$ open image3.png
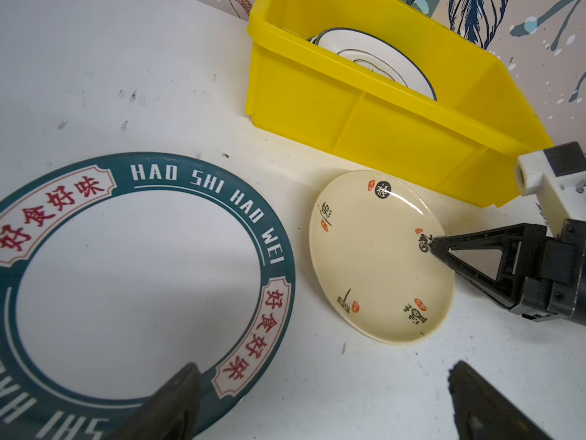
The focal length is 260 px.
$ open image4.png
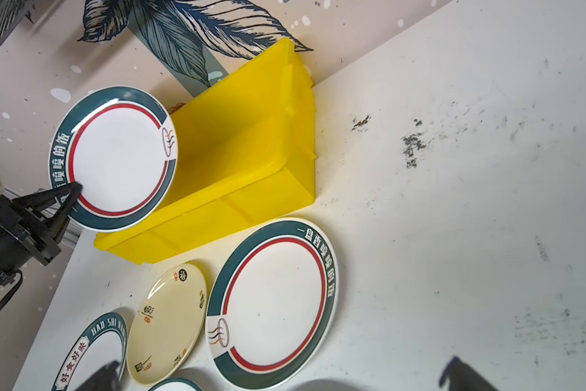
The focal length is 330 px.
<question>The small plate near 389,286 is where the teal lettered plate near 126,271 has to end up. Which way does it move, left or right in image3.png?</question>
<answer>right</answer>
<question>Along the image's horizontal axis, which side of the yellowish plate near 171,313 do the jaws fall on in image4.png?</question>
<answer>right</answer>
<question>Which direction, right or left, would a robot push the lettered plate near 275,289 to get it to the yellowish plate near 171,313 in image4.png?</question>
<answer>left</answer>
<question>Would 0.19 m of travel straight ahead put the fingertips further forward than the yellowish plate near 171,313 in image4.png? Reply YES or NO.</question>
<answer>NO</answer>
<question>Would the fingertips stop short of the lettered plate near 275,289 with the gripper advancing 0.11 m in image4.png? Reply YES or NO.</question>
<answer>YES</answer>
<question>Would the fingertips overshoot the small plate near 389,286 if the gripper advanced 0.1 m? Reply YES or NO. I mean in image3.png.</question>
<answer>NO</answer>
